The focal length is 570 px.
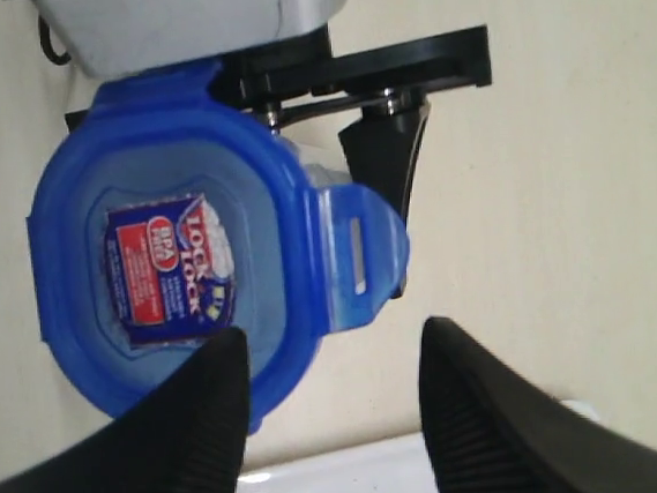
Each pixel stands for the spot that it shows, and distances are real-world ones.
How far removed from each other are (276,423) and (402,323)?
9.5 centimetres

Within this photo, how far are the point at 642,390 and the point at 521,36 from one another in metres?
0.262

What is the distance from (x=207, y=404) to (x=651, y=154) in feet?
1.431

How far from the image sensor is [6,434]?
0.914 ft

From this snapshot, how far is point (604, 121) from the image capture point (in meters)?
0.413

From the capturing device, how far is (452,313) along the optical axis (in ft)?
1.195

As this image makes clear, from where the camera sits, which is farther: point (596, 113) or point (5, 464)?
point (596, 113)

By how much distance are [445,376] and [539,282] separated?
31.3cm

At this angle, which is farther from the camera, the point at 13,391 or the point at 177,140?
the point at 13,391

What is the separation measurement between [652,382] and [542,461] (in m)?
0.415

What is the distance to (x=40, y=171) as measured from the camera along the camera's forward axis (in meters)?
0.285

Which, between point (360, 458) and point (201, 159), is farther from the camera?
point (360, 458)

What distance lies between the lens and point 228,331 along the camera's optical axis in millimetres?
110

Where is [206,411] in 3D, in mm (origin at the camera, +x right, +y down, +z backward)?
(-18, 24, -83)

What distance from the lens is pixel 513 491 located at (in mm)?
69

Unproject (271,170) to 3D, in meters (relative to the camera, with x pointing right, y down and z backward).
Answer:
(-0.013, -0.018, -0.133)

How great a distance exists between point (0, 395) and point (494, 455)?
10.85 inches

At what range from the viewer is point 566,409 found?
82 millimetres

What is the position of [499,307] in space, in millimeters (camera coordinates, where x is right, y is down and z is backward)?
(111, 40, -376)

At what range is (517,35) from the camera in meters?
0.390

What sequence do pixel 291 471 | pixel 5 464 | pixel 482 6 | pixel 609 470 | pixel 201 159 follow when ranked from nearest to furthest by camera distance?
pixel 609 470, pixel 201 159, pixel 5 464, pixel 291 471, pixel 482 6

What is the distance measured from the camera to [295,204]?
0.436ft

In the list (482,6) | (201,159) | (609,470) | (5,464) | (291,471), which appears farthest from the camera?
(482,6)
